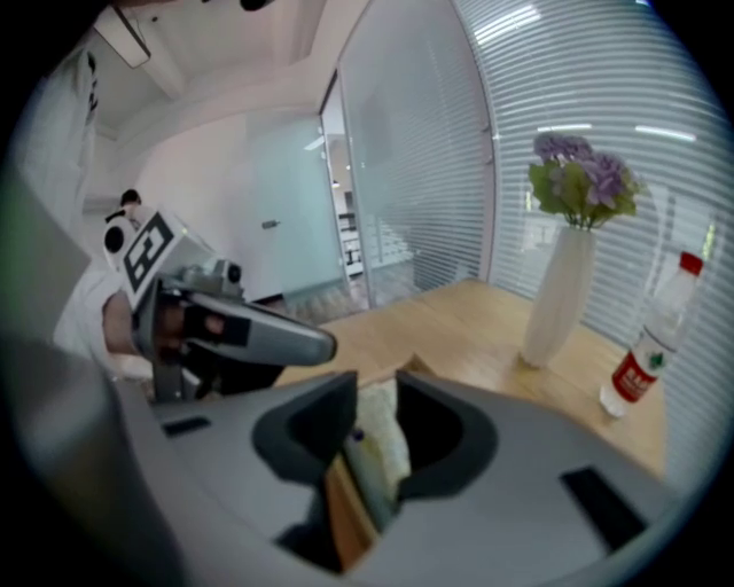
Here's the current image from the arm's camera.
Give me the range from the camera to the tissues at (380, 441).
9.4 centimetres from the camera.
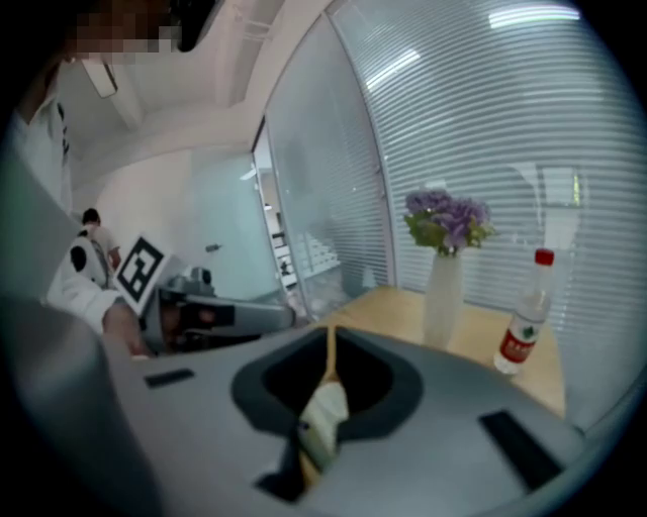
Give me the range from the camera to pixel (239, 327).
11.7 centimetres from the camera.
